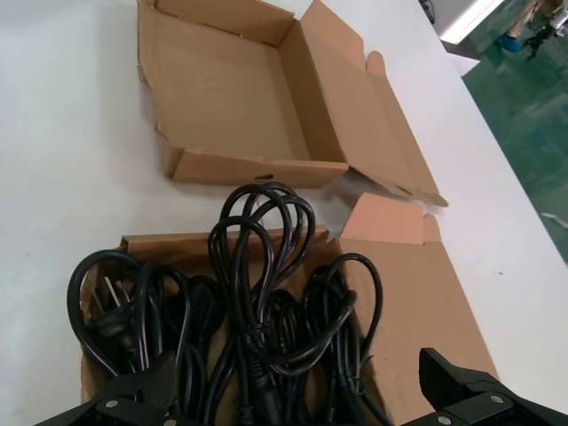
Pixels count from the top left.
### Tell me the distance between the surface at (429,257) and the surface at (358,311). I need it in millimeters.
Estimated: 139 millimeters.

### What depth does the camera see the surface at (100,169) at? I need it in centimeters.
Around 30.2 centimeters.

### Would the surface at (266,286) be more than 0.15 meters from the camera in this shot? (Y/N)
Y

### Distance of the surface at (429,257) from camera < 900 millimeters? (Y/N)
Y

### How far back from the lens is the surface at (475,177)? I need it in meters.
I'd say 0.631 meters.

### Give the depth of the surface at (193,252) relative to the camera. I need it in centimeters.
Around 26.1 centimeters.

